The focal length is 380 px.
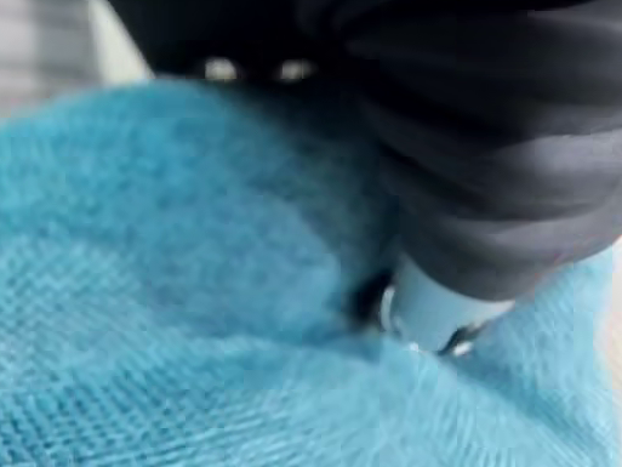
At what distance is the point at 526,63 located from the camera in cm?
6.6

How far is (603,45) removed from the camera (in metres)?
0.062

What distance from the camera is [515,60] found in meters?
0.067

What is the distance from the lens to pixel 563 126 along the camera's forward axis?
0.240 feet

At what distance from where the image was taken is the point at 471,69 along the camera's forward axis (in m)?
0.071

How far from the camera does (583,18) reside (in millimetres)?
61
